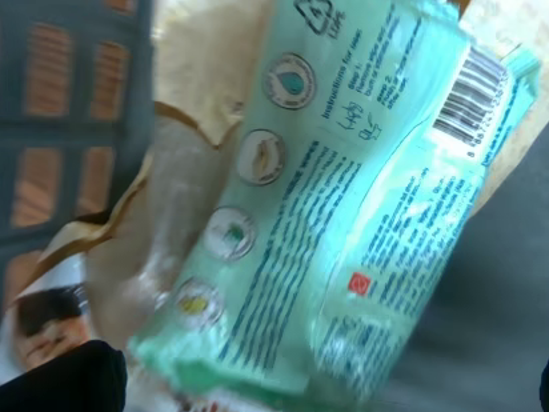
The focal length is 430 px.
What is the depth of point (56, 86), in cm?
12.9
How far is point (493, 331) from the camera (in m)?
0.161
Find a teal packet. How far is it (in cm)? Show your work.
Pixel: (281, 327)
Edge pixels: (235, 165), (449, 253)
Span in pixels = √((449 - 235)² + (253 - 165)²) = 231 px
Physical span ≈ 6.2 cm
Distance = focal length · physical span / span in pixels = 430 · 6.2 / 231 = 11.5 cm
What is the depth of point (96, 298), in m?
0.148
